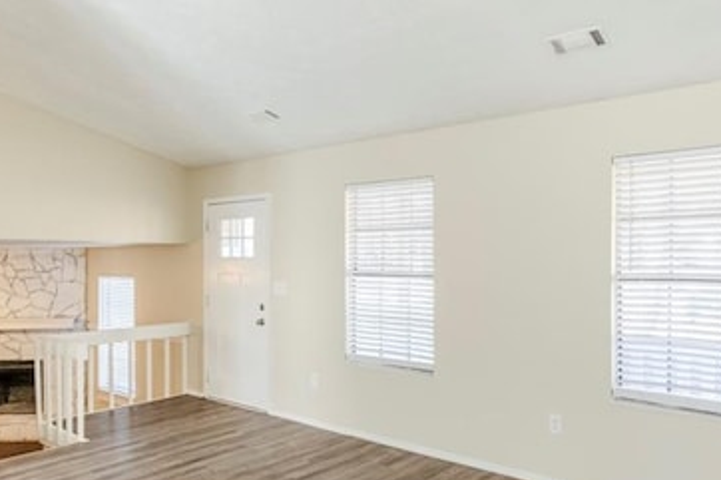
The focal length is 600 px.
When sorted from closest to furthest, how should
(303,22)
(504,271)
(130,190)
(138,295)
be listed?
(303,22)
(504,271)
(130,190)
(138,295)

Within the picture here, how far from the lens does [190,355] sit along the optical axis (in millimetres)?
6376

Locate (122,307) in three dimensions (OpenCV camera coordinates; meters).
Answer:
(-2.94, 0.85, 7.33)

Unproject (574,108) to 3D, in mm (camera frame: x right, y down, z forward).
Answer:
(1365, -830, 3845)

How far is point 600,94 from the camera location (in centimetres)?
367

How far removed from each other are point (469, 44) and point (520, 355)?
2053 millimetres

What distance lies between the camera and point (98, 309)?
25.2 feet

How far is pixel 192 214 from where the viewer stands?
21.0 feet

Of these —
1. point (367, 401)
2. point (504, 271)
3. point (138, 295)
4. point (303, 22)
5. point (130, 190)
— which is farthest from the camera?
point (138, 295)

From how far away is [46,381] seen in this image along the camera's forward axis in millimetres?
5068

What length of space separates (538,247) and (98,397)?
6140mm

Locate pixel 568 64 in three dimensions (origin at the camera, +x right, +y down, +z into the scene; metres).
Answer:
(1.16, -0.97, 3.37)

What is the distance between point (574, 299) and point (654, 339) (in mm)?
511

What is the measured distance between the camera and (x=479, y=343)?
4.24 metres

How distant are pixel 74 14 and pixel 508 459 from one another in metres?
3.90

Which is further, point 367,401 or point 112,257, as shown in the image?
point 112,257

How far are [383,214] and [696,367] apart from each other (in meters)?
2.50

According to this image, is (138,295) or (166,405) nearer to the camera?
(166,405)

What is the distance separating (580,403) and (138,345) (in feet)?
16.3

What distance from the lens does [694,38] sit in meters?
2.99

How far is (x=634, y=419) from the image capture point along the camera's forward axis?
11.7 ft

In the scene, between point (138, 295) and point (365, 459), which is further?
point (138, 295)

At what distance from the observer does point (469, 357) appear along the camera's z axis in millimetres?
4299
